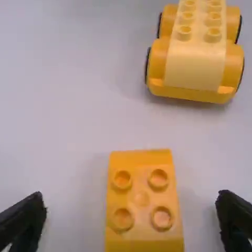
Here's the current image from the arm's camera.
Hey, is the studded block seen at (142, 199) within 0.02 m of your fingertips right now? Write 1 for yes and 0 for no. 1
